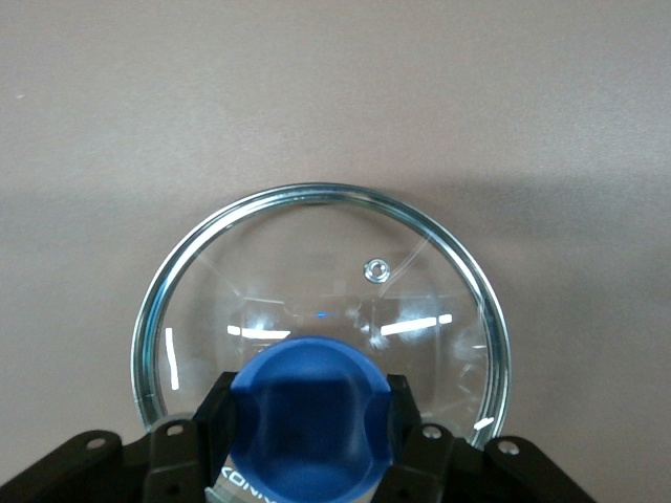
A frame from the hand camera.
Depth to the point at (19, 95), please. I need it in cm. 20.5
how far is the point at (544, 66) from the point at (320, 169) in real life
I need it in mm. 119
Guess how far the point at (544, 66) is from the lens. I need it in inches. 7.7
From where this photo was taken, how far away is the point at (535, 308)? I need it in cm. 21.5
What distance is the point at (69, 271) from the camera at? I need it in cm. 22.0
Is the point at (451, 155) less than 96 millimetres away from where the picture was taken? no
